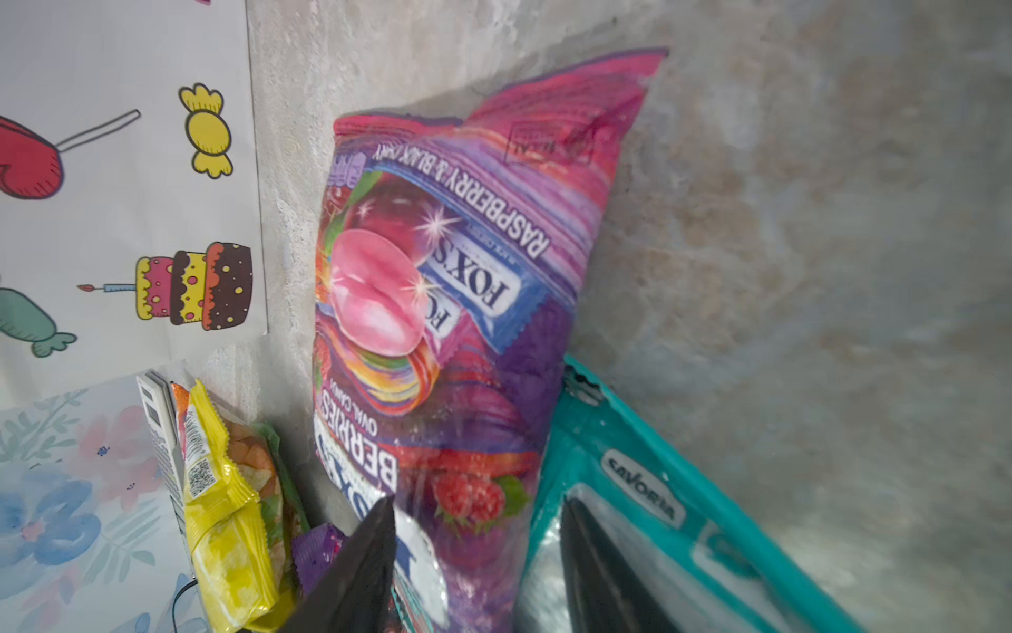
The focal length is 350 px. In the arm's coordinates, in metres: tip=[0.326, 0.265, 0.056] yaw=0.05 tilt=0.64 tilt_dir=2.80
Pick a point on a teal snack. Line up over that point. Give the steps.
Teal snack: at (714, 572)
Spot straight below the gripper: (486, 519)
Error right in the image: about 0.051 m
Error up in the image: about 0.002 m
Image right, in the arm's axes = (cos(yaw), sin(yaw)) = (cos(0.05), sin(0.05)) = (0.999, 0.050)
Image up, in the arm's axes = (-sin(yaw), cos(yaw)) = (-0.050, 0.999)
Move = error right * image right + error up * image up = 0.051 * (0.999, 0.050) + 0.002 * (-0.050, 0.999) = (0.051, 0.005) m
Goal = tip + move = (0.326, 0.265) + (0.051, 0.005) = (0.377, 0.270) m
Distance to move = sqrt(0.051^2 + 0.005^2) = 0.051 m
Lined up before moving (within 0.02 m)? 0.051 >= 0.02, so no
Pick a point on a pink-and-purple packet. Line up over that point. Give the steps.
Pink-and-purple packet: at (461, 214)
Spot straight below the gripper: (486, 519)
Error right in the image: about -0.010 m
Error up in the image: about 0.074 m
Image right, in the arm's axes = (cos(yaw), sin(yaw)) = (cos(0.05), sin(0.05)) = (0.999, 0.050)
Image up, in the arm's axes = (-sin(yaw), cos(yaw)) = (-0.050, 0.999)
Move = error right * image right + error up * image up = -0.010 * (0.999, 0.050) + 0.074 * (-0.050, 0.999) = (-0.014, 0.073) m
Goal = tip + move = (0.326, 0.265) + (-0.014, 0.073) = (0.312, 0.338) m
Distance to move = sqrt((-0.014)^2 + 0.073^2) = 0.074 m
Lined up before moving (within 0.02 m)? 0.074 >= 0.02, so no
